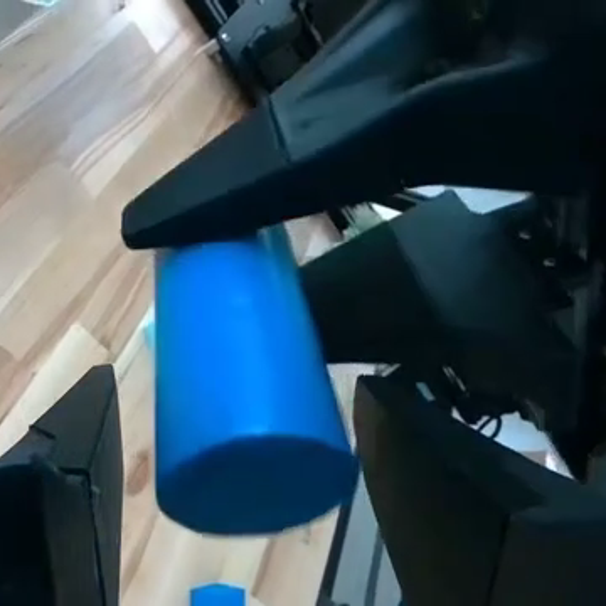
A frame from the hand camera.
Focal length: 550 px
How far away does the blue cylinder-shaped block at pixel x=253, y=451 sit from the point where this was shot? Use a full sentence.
Looking through the camera, the blue cylinder-shaped block at pixel x=253, y=451 is about 74 mm away.

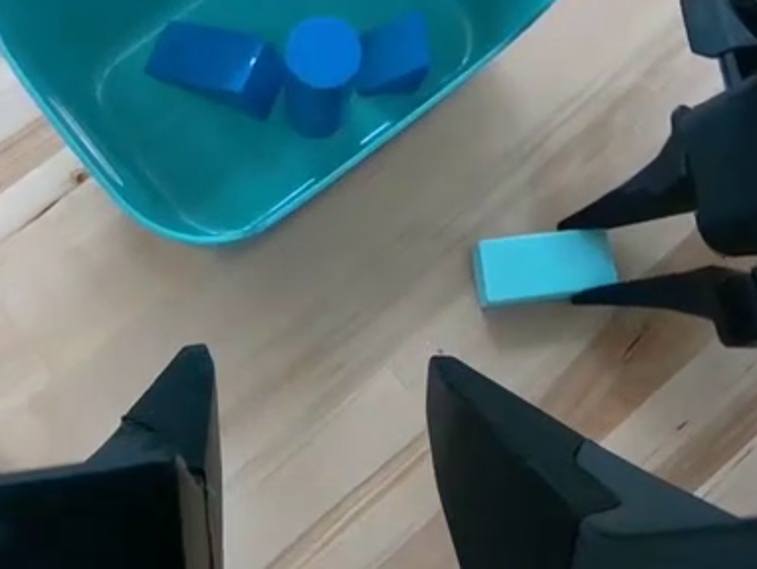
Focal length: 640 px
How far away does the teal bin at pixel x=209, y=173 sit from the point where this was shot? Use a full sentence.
Looking through the camera, the teal bin at pixel x=209, y=173 is about 307 mm away.

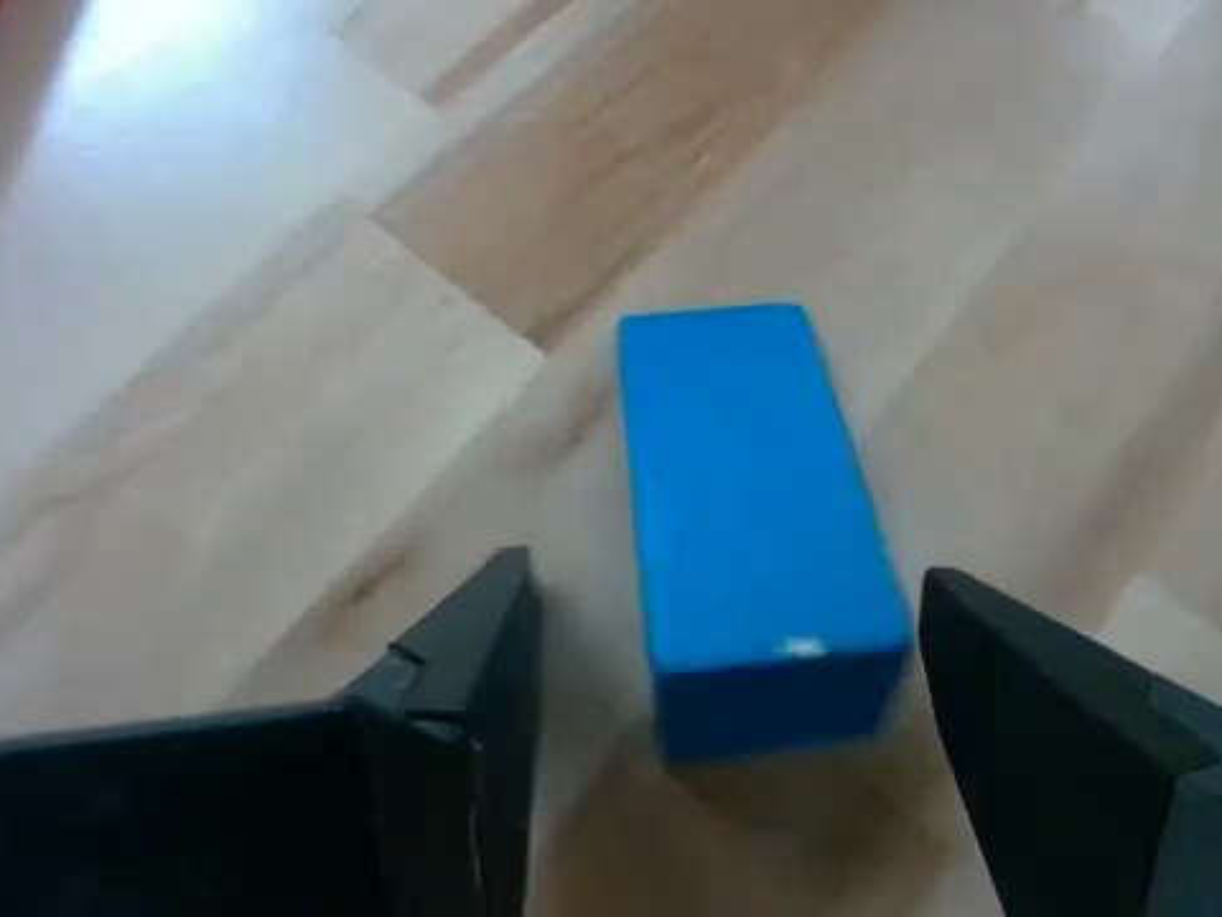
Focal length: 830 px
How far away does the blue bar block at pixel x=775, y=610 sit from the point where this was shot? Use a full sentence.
Looking through the camera, the blue bar block at pixel x=775, y=610 is about 91 mm away.

